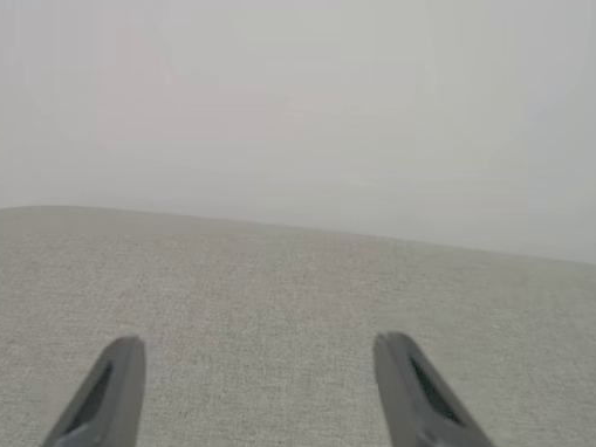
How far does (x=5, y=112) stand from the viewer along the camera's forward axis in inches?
26.37

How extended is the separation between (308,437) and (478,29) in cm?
50.6

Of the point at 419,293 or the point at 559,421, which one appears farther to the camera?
the point at 419,293

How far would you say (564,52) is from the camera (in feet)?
2.099

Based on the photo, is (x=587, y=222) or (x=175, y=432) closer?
(x=175, y=432)

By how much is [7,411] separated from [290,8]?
49.3cm

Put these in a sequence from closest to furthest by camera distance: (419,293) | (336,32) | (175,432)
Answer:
(175,432), (419,293), (336,32)

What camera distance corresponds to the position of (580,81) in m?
0.653

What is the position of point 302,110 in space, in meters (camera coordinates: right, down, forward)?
(0.005, -0.130, 0.668)

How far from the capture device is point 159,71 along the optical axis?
2.130 ft

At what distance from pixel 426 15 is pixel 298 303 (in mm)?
391

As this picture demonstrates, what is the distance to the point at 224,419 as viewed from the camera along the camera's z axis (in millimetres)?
280

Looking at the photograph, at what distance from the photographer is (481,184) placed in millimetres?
704

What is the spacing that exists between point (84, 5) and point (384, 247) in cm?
42.5

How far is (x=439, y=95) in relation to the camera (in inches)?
25.96

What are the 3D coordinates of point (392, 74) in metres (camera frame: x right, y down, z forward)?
(0.104, -0.165, 0.650)

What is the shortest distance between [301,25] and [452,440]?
23.86 inches

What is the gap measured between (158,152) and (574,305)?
483 mm

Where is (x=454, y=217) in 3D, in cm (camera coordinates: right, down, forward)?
(19.3, -0.8, 72.1)

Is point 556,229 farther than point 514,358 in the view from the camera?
Yes

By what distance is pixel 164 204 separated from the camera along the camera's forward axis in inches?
28.16

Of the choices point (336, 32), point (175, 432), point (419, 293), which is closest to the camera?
point (175, 432)

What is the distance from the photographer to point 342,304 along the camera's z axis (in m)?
0.377
